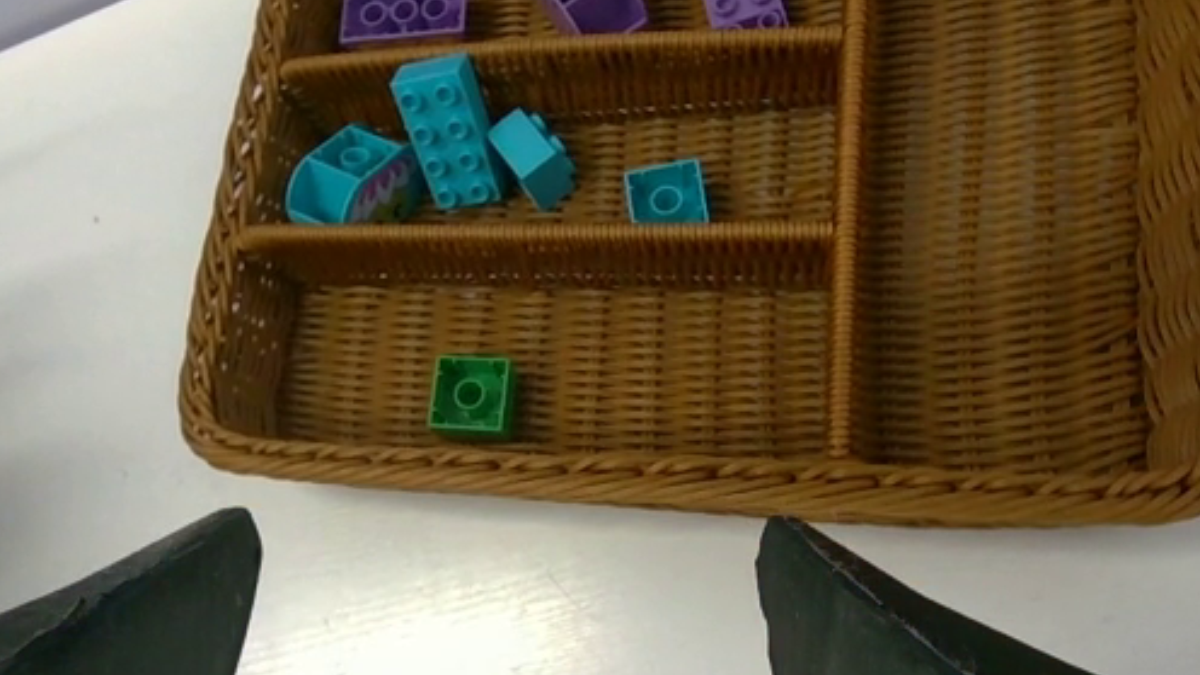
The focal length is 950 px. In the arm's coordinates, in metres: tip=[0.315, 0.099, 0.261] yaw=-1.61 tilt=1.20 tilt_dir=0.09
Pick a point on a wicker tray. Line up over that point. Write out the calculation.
Wicker tray: pixel (1177, 209)
Spot straight below the gripper: (726, 648)
Gap right in the image ≈ 0.173 m
Gap up in the image ≈ 0.146 m
Image right, in the arm's axes = (cos(yaw), sin(yaw)) = (cos(-1.61), sin(-1.61)) = (-0.039, -0.999)
Image up, in the arm's axes = (-sin(yaw), cos(yaw)) = (0.999, -0.039)
Move = gap right · image right + gap up · image up = 0.173 · (-0.039, -0.999) + 0.146 · (0.999, -0.039) = (0.139, -0.179) m
New position = tip + move = (0.315, 0.099) + (0.139, -0.179) = (0.454, -0.080) m
Distance to move = √(0.139² + (-0.179)²) = 0.227 m
Lined up before the move (within 0.02 m)? 0.227 ≥ 0.02, so no
